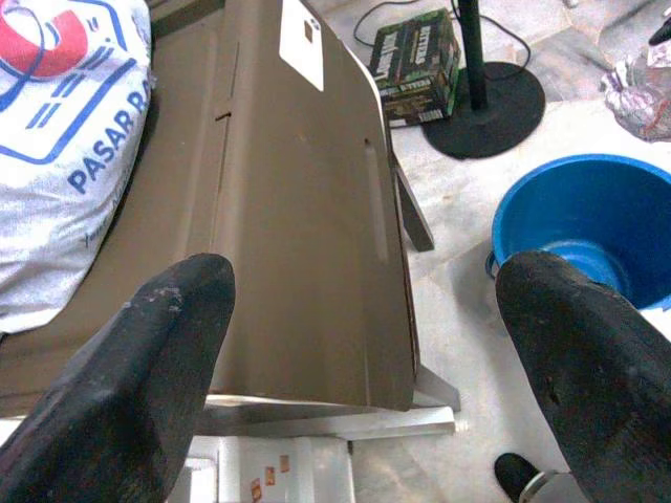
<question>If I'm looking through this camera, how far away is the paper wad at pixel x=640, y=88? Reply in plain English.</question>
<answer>The camera is separated from the paper wad at pixel x=640, y=88 by 36.0 in.</answer>
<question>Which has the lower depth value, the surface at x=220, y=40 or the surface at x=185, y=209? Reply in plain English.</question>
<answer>Between the surface at x=220, y=40 and the surface at x=185, y=209, the lens is nearest to the surface at x=185, y=209.</answer>
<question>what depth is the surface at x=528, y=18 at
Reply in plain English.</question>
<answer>From the lens, the surface at x=528, y=18 is about 43.1 in away.</answer>
